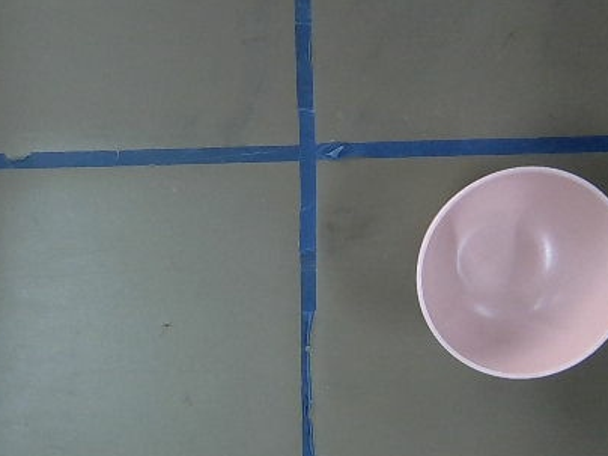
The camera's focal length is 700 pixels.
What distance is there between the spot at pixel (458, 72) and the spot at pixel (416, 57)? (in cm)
2.7 centimeters.
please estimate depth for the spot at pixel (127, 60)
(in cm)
42.6 centimeters.
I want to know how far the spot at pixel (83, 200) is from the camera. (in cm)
43.6 centimeters.
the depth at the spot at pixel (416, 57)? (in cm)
42.8 centimeters.
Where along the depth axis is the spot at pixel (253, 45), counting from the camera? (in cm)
42.6 centimeters.
